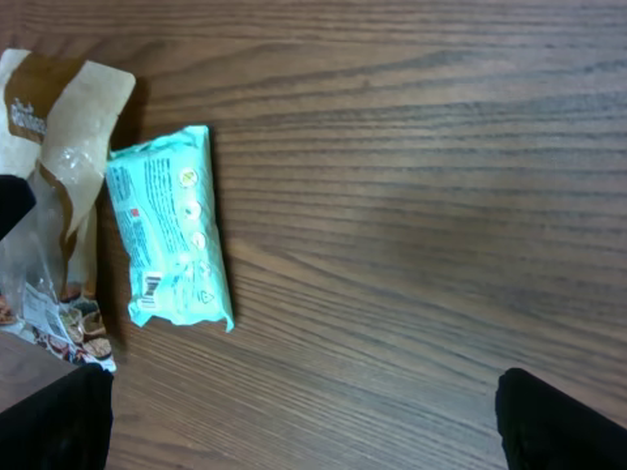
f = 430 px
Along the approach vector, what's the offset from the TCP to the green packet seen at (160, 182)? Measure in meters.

0.172 meters

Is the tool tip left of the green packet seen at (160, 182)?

no

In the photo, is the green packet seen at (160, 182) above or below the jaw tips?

above

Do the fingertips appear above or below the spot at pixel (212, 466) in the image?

above

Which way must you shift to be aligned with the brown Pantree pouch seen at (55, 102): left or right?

left

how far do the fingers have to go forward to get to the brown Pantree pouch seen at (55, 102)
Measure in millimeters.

204 millimeters

